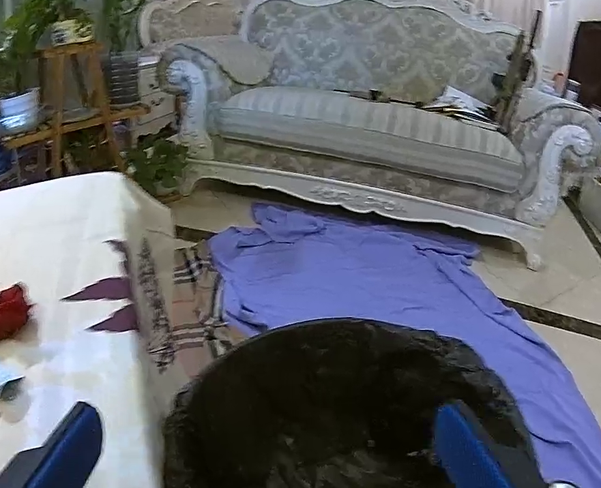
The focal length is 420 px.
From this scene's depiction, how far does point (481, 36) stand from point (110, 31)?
1.729 metres

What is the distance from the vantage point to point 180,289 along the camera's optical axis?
1.276 metres

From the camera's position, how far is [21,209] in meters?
0.381

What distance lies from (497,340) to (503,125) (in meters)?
0.990

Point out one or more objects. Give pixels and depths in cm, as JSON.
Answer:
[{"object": "black-lined bin", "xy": [305, 390], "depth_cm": 36.7}, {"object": "purple cloth", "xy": [373, 287], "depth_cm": 136.1}, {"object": "sofa", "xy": [373, 124], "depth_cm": 154.2}]

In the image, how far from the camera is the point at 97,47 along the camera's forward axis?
1.239 metres

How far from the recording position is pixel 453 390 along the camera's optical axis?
333 millimetres

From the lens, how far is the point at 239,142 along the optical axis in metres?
1.726

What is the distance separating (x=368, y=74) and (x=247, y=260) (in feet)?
3.957

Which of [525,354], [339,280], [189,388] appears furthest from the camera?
[339,280]

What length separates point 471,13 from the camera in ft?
6.245

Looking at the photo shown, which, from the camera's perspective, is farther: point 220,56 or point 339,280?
point 220,56

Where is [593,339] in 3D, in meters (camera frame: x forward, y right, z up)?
(1.226, 1.070, -0.306)

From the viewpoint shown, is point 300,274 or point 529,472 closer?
point 529,472

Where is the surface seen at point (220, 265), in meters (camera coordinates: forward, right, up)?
(1.400, -0.271, -0.071)

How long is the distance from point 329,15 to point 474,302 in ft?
5.319

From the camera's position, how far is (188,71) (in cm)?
164.4

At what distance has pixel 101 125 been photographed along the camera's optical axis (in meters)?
1.390
